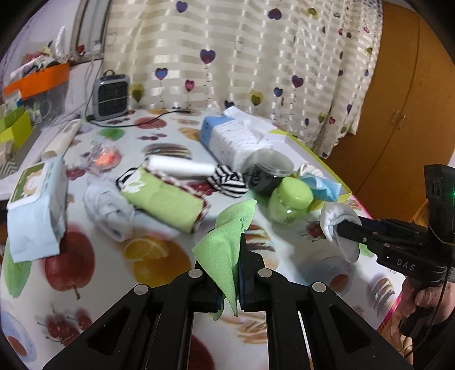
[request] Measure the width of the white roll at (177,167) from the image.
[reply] approx. 2.9 centimetres
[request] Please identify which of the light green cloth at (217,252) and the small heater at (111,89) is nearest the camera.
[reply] the light green cloth
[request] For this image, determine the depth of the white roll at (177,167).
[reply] approx. 23.9 centimetres
